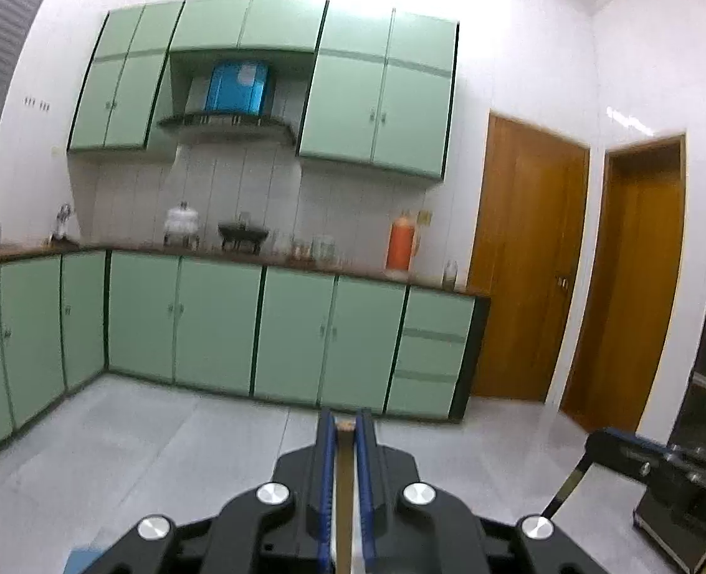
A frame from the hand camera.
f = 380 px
> Determine the distance from the spot at (194, 217) to the spot at (354, 12). I need it in feet.
5.1
> Tell me the distance from the viewpoint to the spot at (400, 17). I need it in feet.
6.1
> Relative to the camera, is the spot at (165, 117) farther off than the spot at (539, 84)?
No
> Is it the spot at (594, 91) or the spot at (354, 12) that's closer to the camera?
spot at (354, 12)
> What's the distance to the spot at (194, 217) from the camera position in feet?
7.0
> What distance separates the spot at (647, 479) from the camera in feet?
0.4
